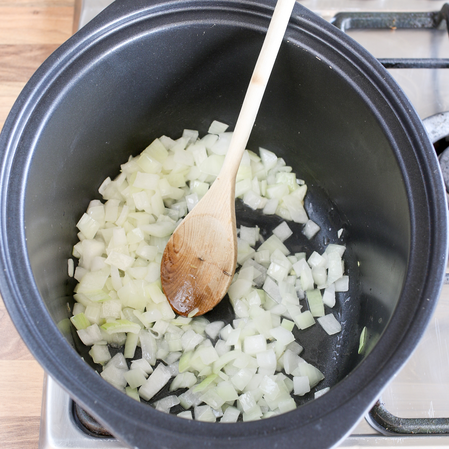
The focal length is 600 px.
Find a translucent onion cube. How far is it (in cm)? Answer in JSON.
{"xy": [155, 382], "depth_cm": 37.1}
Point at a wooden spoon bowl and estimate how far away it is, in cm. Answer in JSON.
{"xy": [202, 253], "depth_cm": 38.4}
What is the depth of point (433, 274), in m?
0.302
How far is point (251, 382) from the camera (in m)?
0.375
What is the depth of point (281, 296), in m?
0.403
